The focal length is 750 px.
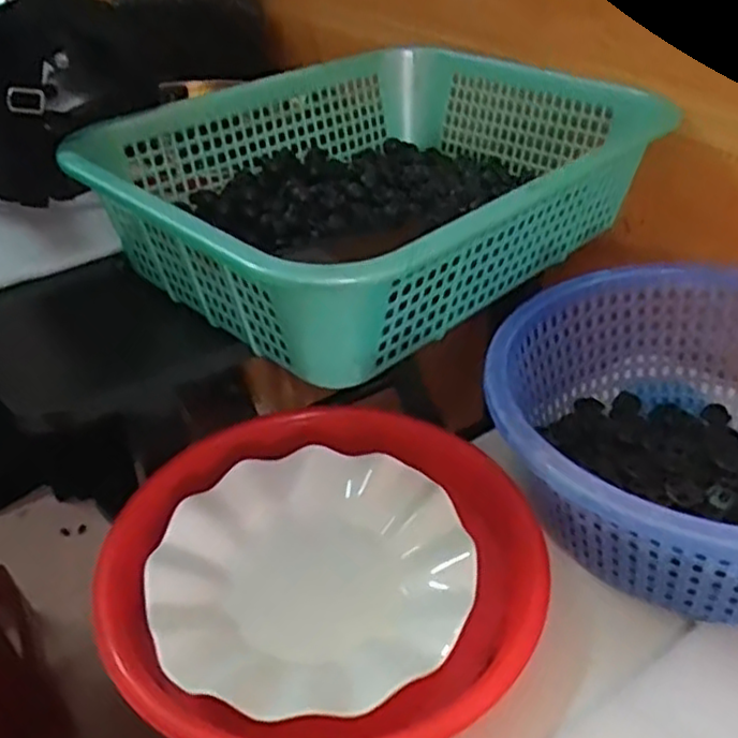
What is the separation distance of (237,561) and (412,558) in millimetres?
107

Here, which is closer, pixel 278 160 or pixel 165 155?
pixel 165 155

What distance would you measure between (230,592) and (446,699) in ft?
0.475

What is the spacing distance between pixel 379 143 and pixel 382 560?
413mm

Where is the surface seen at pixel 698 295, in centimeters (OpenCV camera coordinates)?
(24.3, -5.4, 55.3)

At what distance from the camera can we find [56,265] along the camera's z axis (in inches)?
23.23

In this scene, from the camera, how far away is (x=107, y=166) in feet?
1.741

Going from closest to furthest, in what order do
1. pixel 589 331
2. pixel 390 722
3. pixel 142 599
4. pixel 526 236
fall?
pixel 390 722, pixel 142 599, pixel 526 236, pixel 589 331

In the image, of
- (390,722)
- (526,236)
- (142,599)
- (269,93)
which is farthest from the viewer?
(269,93)

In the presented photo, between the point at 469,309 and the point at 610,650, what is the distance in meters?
0.218

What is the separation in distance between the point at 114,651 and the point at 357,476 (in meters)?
0.186

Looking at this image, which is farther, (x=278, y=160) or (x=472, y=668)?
(x=278, y=160)

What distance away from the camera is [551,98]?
0.619 meters

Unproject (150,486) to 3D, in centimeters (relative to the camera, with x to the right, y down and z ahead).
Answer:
(-13.9, 7.5, 48.0)

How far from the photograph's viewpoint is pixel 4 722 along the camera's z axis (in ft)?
3.079

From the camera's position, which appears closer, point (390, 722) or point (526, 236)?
point (390, 722)

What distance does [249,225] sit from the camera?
1.879 ft

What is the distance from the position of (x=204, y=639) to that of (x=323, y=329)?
0.179m

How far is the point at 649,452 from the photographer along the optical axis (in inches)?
18.41

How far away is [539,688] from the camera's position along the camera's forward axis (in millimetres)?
394

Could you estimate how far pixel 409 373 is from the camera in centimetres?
71.5

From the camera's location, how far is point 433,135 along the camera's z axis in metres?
0.711

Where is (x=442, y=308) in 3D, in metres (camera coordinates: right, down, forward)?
(0.045, -0.037, 0.459)
